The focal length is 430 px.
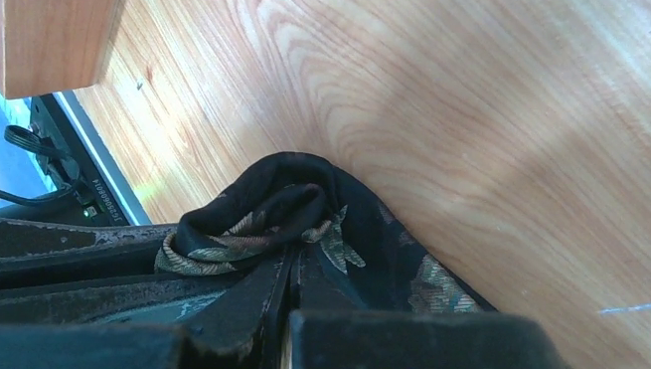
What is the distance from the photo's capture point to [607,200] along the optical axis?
0.098 meters

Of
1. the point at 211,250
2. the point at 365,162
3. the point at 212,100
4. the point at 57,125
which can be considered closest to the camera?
the point at 211,250

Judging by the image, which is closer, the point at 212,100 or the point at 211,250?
the point at 211,250

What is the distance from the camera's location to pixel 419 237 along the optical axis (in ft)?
0.441

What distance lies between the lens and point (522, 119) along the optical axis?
104mm

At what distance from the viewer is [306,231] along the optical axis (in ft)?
0.439

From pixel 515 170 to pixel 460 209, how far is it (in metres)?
0.020

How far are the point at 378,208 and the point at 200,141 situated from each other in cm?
9.9

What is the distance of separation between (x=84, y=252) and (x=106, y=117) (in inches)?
7.17

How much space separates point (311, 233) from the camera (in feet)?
0.441

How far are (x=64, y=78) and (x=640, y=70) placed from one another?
0.813ft

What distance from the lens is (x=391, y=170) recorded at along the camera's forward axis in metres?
0.133

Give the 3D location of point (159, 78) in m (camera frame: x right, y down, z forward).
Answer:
(-0.079, -0.051, 0.201)

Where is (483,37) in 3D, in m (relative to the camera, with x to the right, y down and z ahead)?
(0.038, -0.035, 0.104)

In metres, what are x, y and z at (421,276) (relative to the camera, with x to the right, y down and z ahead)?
(0.030, 0.029, 0.135)

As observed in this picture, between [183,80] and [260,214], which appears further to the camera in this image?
[183,80]

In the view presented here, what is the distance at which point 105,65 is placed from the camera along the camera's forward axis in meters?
0.233

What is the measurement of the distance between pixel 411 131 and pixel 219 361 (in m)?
0.095

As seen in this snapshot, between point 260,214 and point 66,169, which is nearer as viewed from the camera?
point 260,214

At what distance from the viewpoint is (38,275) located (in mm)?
91

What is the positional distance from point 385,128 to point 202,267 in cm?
6.6

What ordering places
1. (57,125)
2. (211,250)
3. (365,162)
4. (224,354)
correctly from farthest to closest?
(57,125) > (365,162) > (211,250) > (224,354)

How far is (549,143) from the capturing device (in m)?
0.102
